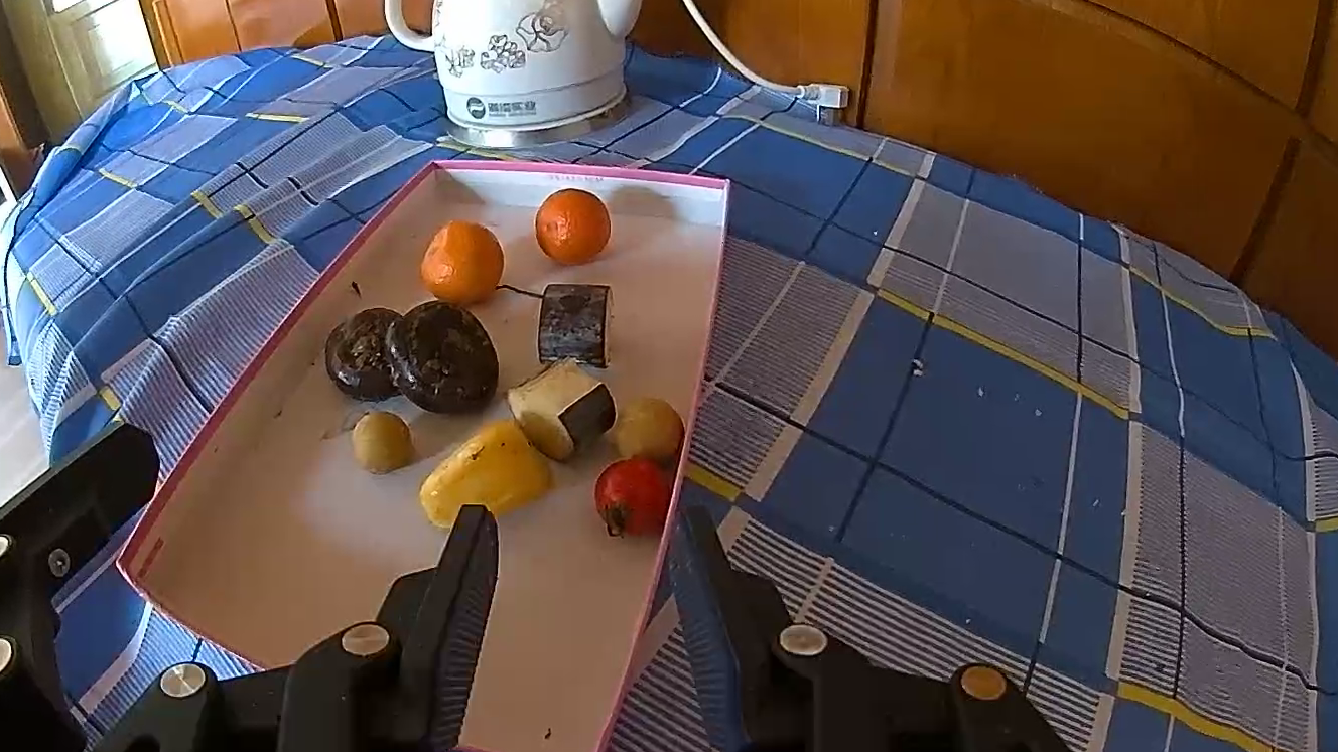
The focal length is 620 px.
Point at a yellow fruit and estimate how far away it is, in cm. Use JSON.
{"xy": [492, 469], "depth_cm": 21.0}
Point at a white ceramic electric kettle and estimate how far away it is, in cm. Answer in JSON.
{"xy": [531, 23], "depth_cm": 38.5}
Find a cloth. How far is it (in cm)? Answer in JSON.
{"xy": [989, 424], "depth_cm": 24.1}
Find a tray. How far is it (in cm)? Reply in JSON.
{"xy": [268, 542], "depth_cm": 21.6}
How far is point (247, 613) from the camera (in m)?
0.193
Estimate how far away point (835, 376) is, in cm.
26.8
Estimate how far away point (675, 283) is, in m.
0.311
